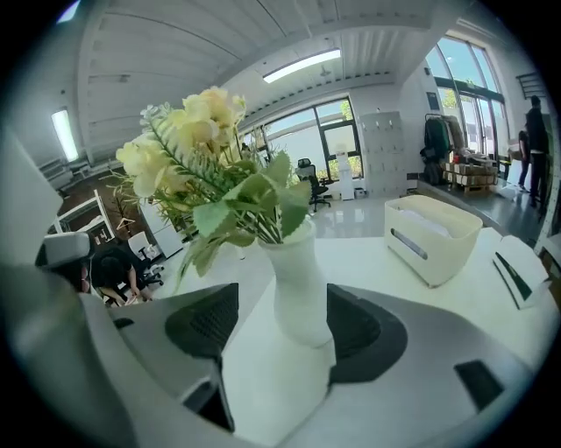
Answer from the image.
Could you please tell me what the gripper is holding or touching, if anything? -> The gripper's jaws are positioned on either side of a white vase with flowers in it, and appear to be closed around it.
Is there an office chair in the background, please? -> Yes, there is.
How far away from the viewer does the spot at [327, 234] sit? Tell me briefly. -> 1.89 m from the camera.
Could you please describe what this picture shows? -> A gripper is around a white vase of pale yellow flowers and green leaves on a white surface, with a cream-colored bin nearby and a bright room with large windows, an office chair and people in the background.
